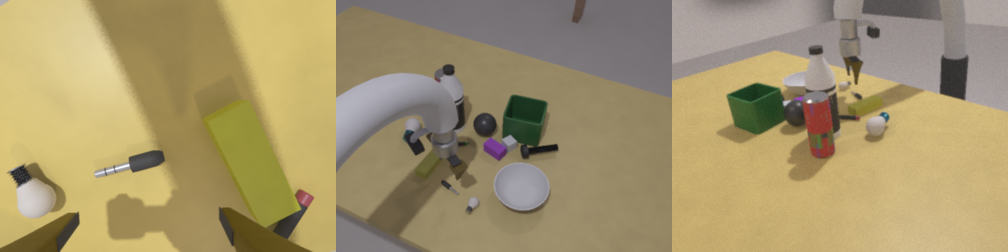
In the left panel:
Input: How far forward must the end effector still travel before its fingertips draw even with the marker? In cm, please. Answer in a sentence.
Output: Measured along the approach axis, the fingertips are short of the marker by 5.2 cm.
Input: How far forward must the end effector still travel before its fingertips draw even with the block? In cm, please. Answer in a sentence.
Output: Measured along the approach axis, the fingertips are short of the block by 3.8 cm.
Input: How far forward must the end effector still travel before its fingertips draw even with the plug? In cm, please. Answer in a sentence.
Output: Measured along the approach axis, the fingertips are short of the plug by 4.8 cm.
